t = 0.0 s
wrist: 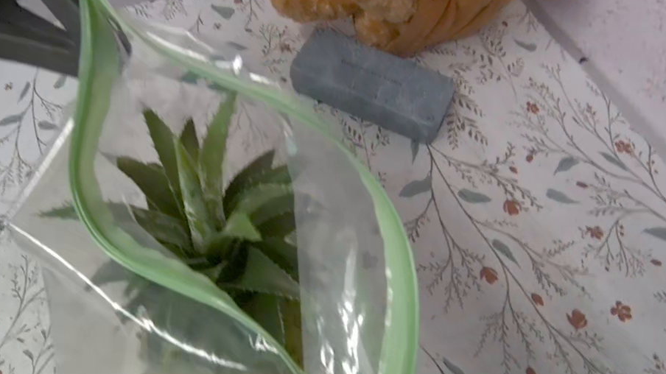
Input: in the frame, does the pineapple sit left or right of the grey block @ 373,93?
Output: Left.
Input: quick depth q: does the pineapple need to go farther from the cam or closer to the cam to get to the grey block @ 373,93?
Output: Farther.
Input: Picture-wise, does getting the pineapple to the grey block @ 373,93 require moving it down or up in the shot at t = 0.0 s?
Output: Up.
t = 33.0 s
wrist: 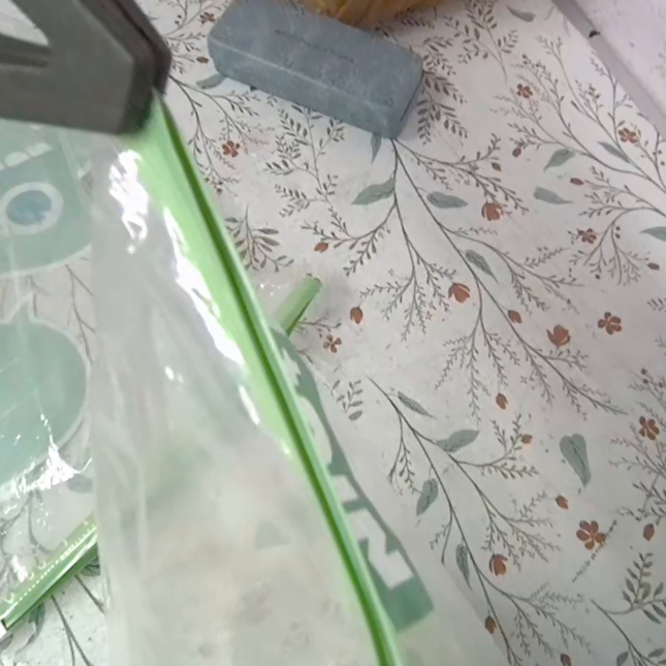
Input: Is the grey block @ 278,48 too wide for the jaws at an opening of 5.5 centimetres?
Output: Yes.
